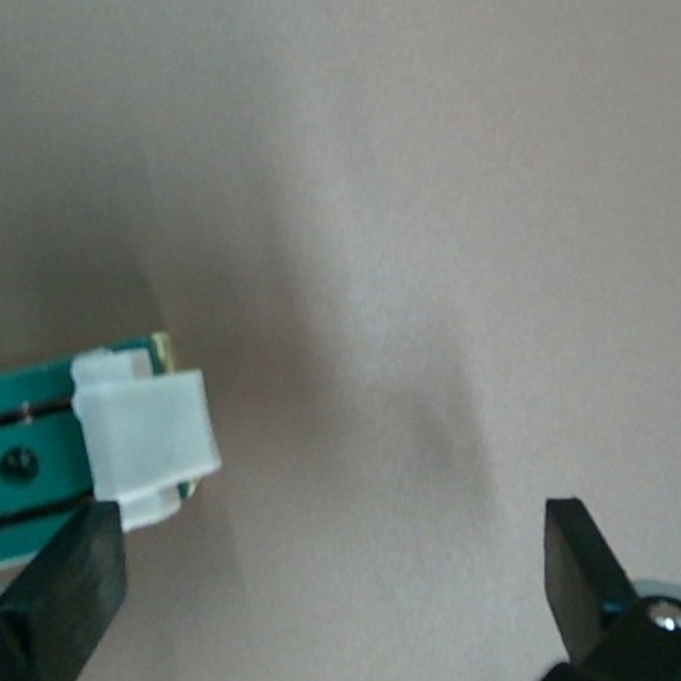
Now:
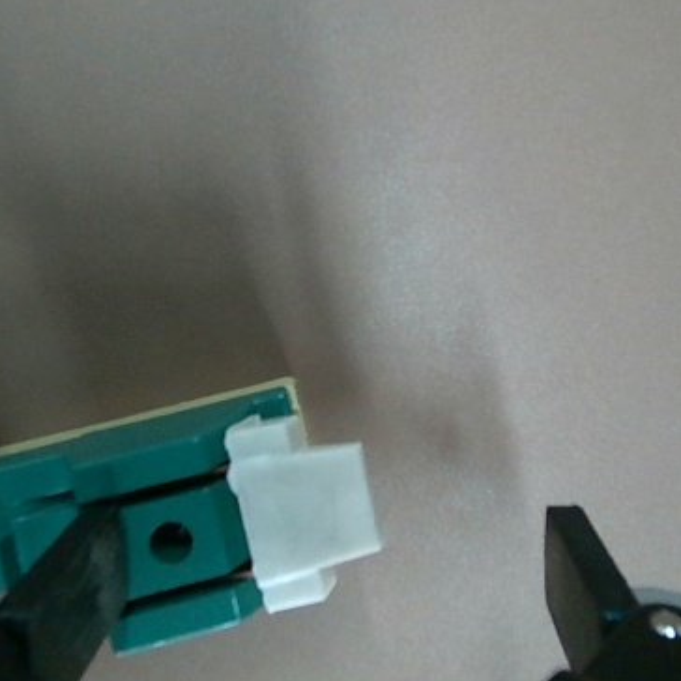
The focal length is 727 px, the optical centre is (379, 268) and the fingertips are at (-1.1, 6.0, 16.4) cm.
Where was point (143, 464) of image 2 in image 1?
out of view
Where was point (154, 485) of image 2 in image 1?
[3, 412]
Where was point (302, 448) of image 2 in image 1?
[145, 375]
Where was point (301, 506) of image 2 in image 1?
[141, 429]
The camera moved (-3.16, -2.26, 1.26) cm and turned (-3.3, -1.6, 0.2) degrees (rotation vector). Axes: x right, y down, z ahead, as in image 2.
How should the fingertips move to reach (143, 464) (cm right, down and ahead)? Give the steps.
In image 1: out of view, so can't triangulate
Depth by eye ~ 15.0 cm
Right of the camera = (x - centre x) * depth / focal length = (143 - 379) * 15.0 / 727 = -4.9 cm
Down from the camera = (y - centre y) * depth / focal length = (464 - 268) * 15.0 / 727 = 4.0 cm
Offset = (right, down, depth) - fingertips = (-4.9, 4.0, 15.0) - (-1.1, 6.0, 16.4) = (-3.8, -2.0, -1.4) cm
Would the fingertips close on that exact spot? no
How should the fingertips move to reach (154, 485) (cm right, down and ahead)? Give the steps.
In image 1: (3, 412)
Lens distortion: small
With the camera's turn undone = (3, 412) rotated by (3.3, 1.6, -0.2) degrees = (32, 368)
Parallax in x = 32 - 154 = -122 px
Pixels from centre = 32 - 379 = -347 px
Depth = (focal length * move right - pixels from centre * move ahead) / parallax = (727 * (-3.16) - (-347) * 1.26) / (-122) = (-2297.32 - (-437.22)) / (-122) = -1860.1 / (-122) = 15.2 cm
Right of the camera = (x - centre x) * depth / focal length = (154 - 379) * 15.2 / 727 = -4.7 cm
Down from the camera = (y - centre y) * depth / focal length = (485 - 268) * 15.2 / 727 = 4.5 cm
Offset = (right, down, depth) - fingertips = (-4.7, 4.5, 15.2) - (-1.1, 6.0, 16.4) = (-3.6, -1.5, -1.2) cm
Would the fingertips close on that exact spot? maybe
